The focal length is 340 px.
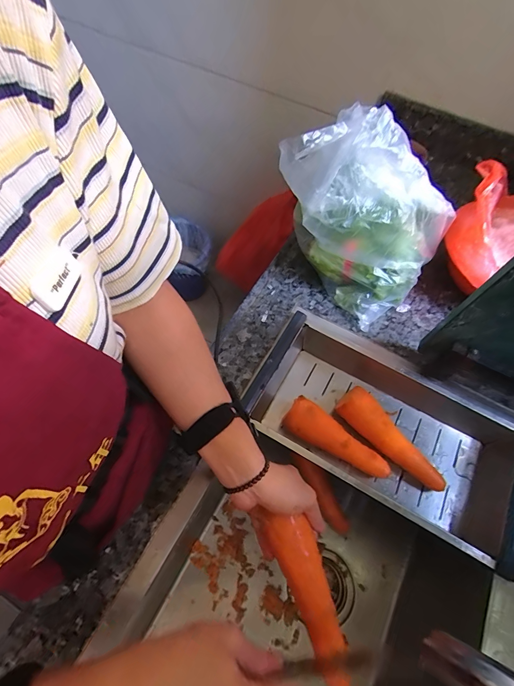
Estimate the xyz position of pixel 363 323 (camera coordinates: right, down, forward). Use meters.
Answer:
(0.172, -0.032, 0.549)

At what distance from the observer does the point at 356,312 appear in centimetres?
54.7

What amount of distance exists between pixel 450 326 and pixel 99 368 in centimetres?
41.4

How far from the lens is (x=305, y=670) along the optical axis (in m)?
0.273

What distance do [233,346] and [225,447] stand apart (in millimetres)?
218

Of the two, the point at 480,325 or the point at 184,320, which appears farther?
the point at 480,325

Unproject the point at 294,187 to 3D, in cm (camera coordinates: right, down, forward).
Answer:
(4.9, -20.5, 45.0)

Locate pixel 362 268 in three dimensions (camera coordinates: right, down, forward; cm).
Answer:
(16.0, -11.3, 51.7)

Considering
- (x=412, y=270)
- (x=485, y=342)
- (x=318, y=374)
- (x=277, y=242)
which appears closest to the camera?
(x=485, y=342)

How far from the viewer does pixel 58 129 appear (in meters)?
0.177

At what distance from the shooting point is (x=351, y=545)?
621mm

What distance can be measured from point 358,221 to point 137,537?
46.7 cm

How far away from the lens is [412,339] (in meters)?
0.550

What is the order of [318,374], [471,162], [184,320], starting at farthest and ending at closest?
[471,162] → [318,374] → [184,320]

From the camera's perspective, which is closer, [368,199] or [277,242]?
[368,199]

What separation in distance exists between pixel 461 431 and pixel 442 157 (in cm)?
62.4

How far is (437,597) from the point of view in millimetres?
522

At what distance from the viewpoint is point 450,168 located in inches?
31.17

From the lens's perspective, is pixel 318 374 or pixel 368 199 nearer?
pixel 368 199

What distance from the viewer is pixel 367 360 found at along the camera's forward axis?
539 mm

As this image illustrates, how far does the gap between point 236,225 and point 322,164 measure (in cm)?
94.0

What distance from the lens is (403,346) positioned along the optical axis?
0.540 m

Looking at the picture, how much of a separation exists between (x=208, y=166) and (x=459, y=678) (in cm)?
134.1
